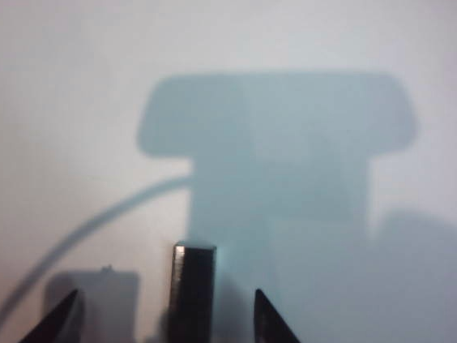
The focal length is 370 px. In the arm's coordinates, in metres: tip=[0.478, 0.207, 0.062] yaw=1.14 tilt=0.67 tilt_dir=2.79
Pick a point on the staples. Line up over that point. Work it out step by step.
Staples: pixel (192, 289)
Spot straight below the gripper: (175, 285)
Offset right in the image ≈ 0.006 m
Offset up in the image ≈ -0.001 m
Image right, in the arm's axes = (cos(yaw), sin(yaw)) = (cos(1.14), sin(1.14)) = (0.418, 0.909)
Image up, in the arm's axes = (-sin(yaw), cos(yaw)) = (-0.909, 0.418)
Move = offset right · image right + offset up · image up = 0.006 · (0.418, 0.909) + (-0.001) · (-0.909, 0.418) = (0.003, 0.005) m
New position = tip + move = (0.478, 0.207) + (0.003, 0.005) = (0.481, 0.212) m
Distance to move = √(0.003² + 0.005²) = 0.006 m
Already lined up (within 0.02 m)? 0.006 < 0.02, so yes
